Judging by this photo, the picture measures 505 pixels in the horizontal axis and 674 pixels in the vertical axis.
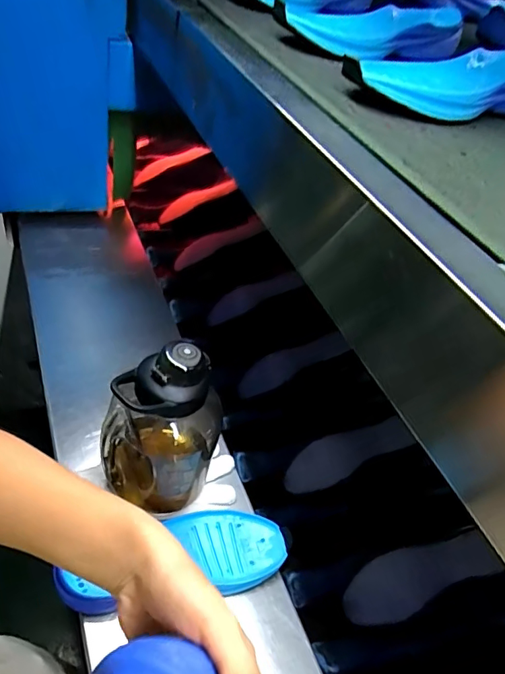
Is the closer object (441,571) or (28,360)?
(441,571)

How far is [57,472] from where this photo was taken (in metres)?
0.298

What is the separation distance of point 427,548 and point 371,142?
477mm

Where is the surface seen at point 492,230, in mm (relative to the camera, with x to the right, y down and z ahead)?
(164, -69, 383)

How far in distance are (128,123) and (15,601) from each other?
1.130 m

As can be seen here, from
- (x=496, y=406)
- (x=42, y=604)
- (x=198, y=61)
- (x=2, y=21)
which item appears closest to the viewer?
(x=496, y=406)

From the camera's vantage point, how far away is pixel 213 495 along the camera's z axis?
2.004ft

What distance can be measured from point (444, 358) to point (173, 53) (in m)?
0.548

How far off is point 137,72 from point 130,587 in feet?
2.849

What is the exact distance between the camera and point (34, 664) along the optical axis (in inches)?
17.11

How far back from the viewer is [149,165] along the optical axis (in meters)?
1.248

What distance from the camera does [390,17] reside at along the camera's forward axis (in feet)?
2.328

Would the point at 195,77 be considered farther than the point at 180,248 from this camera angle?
No

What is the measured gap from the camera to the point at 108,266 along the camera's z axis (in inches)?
35.79

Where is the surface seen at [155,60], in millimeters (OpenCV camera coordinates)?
(-150, -392, 776)

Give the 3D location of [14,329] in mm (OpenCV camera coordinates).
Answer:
(-556, -12, 1084)

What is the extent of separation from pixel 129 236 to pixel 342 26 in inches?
23.18

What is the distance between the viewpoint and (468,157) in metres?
0.491

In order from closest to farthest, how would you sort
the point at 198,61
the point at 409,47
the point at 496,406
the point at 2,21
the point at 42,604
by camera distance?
the point at 496,406
the point at 198,61
the point at 409,47
the point at 2,21
the point at 42,604

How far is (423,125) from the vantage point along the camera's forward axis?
1.760 feet

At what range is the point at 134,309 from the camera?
3.042 ft

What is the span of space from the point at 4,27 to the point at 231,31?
53.9 cm

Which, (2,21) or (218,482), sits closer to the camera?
(218,482)
